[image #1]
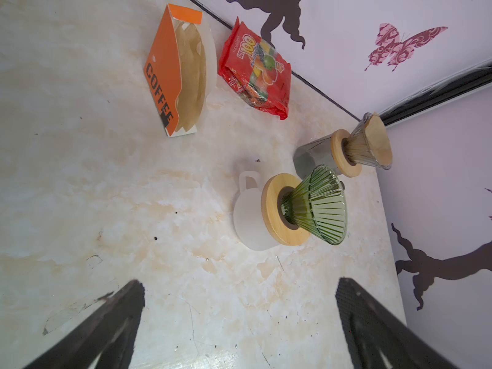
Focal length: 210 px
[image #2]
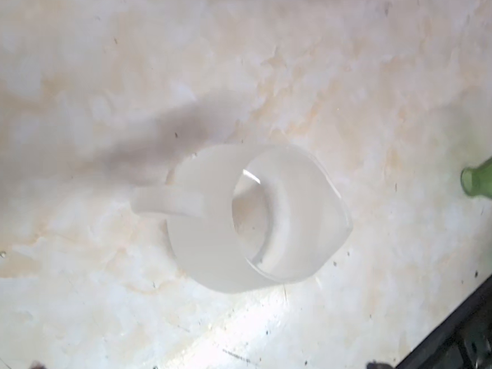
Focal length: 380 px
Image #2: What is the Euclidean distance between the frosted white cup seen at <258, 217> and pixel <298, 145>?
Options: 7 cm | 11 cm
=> 7 cm
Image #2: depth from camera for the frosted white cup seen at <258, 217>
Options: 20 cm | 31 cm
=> 31 cm
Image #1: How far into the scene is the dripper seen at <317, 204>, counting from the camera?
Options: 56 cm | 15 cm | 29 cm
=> 29 cm
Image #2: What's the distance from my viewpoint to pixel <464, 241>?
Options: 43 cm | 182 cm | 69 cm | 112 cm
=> 43 cm
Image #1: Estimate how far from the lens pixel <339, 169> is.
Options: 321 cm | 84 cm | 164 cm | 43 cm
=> 43 cm
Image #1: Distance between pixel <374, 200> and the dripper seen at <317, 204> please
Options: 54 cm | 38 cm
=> 54 cm
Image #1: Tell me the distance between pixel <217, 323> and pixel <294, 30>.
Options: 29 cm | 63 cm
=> 63 cm
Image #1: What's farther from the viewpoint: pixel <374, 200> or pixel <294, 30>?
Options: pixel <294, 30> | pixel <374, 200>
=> pixel <374, 200>
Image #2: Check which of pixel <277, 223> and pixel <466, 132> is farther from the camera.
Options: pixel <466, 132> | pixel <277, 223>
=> pixel <466, 132>
